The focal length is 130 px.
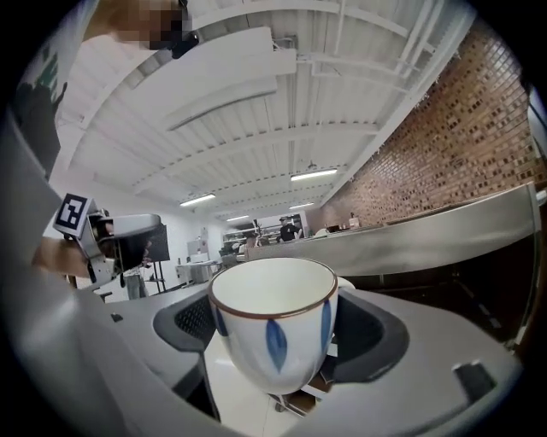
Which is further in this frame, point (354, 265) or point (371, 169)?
point (371, 169)

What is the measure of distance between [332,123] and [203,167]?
278.4cm

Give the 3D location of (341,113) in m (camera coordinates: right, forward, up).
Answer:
(1.091, 1.691, 1.788)

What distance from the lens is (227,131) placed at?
1799 millimetres

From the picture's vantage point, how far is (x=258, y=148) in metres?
2.384

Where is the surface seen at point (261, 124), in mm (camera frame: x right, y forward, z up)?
(-242, 1793, 1530)

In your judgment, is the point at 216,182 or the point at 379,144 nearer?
the point at 379,144

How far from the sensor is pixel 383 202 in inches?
90.03

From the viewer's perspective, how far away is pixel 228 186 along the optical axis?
3.744 meters

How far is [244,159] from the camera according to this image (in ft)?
8.587

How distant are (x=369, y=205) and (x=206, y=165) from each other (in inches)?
154.82

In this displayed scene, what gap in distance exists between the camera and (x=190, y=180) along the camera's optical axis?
9.410ft

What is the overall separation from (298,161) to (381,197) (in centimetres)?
212.0

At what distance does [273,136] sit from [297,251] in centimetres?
227.0

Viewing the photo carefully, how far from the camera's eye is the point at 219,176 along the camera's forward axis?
3062 millimetres

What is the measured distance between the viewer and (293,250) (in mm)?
290

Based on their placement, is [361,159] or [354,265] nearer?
[354,265]

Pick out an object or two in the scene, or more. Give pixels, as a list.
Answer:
- white cup (273,329)
